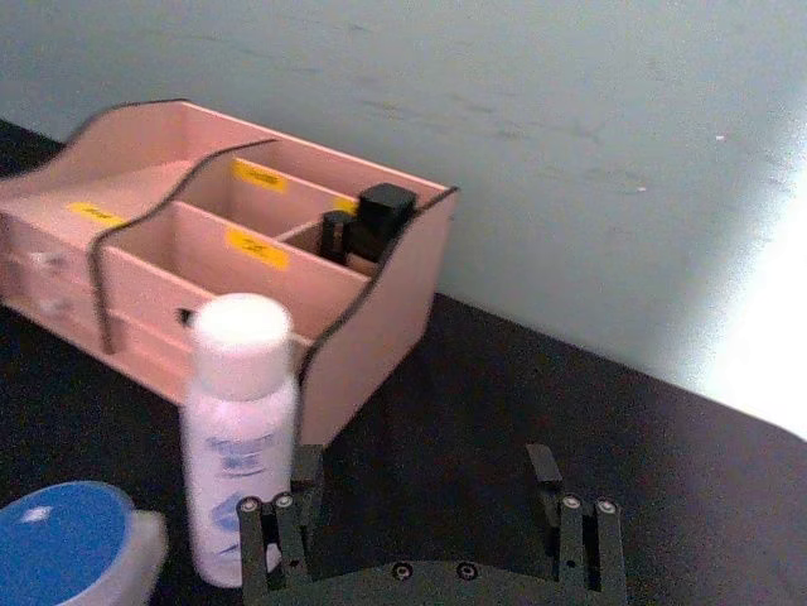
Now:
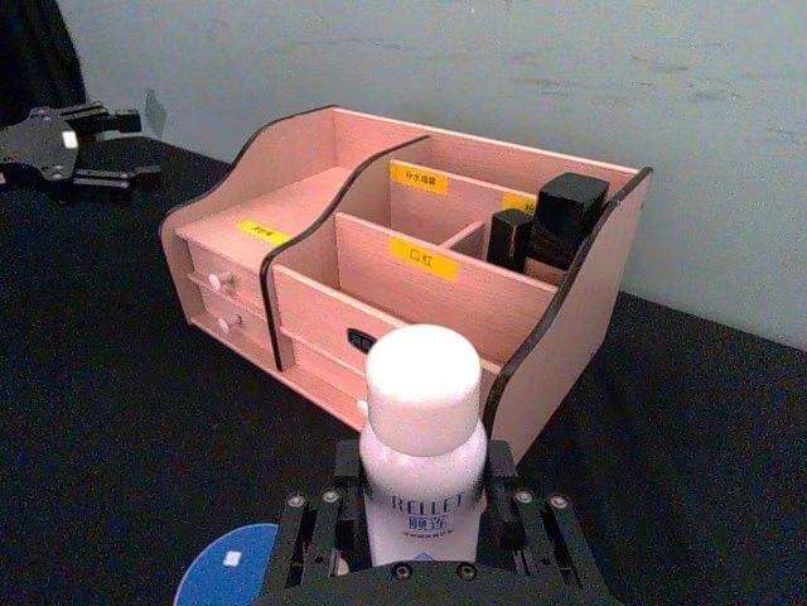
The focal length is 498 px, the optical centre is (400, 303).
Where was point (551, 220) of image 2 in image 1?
[370, 222]
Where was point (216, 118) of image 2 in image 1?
[52, 94]
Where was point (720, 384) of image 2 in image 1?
[510, 370]
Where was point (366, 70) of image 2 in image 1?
[220, 70]
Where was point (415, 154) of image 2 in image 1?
[258, 154]
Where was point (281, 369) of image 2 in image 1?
[110, 352]
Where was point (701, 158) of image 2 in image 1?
[503, 185]
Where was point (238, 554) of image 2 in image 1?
[48, 509]
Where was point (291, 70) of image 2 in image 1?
[142, 58]
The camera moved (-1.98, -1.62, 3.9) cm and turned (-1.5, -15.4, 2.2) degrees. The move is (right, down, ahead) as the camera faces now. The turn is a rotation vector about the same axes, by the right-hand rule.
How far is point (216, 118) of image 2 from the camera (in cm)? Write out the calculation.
In image 1: (52, 94)
Lens distortion: small
Without the rotation = (52, 94) rotated by (1.5, 15.4, -2.2) degrees = (214, 117)
Parallax in x = 214 - 216 = -2 px, too small to triangulate
Estimated depth ≈ 71.0 cm
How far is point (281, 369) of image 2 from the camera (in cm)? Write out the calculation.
In image 1: (110, 352)
Lens distortion: small
Without the rotation = (110, 352) rotated by (1.5, 15.4, -2.2) degrees = (270, 342)
Parallax in y = 342 - 369 = -27 px
Pixels from centre = 342 - 303 = 39 px
Depth = (focal length · move down - pixels from centre · move ahead) / parallax = (498 · (-1.62) - 39 · 3.9) / (-27) = (-806.76 - 152.1) / (-27) = -958.86 / (-27) = 35.5 cm
